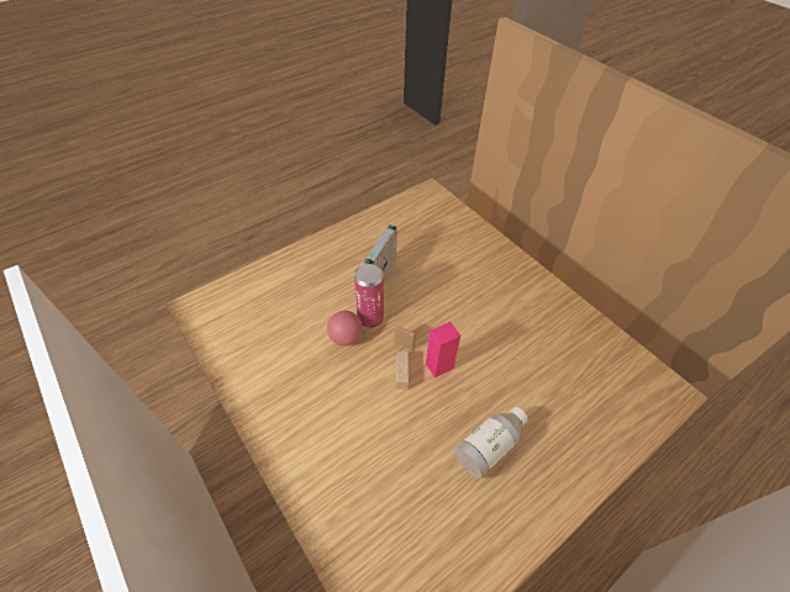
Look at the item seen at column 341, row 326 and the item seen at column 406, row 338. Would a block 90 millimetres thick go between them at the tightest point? No
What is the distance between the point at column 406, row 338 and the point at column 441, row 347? 110 millimetres
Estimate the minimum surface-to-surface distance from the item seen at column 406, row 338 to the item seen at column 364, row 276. 45 millimetres
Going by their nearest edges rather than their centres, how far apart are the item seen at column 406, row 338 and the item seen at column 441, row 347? 37 millimetres
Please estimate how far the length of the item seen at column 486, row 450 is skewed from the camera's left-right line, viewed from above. 40 deg
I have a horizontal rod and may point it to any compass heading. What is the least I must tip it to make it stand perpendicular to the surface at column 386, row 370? 90 deg
